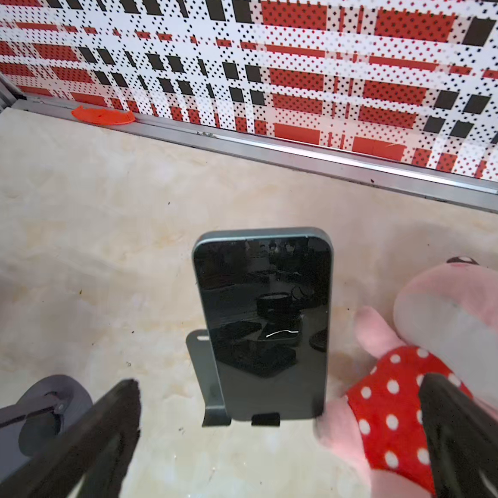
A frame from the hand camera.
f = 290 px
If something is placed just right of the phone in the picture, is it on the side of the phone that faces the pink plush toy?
yes
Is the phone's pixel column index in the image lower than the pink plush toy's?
yes
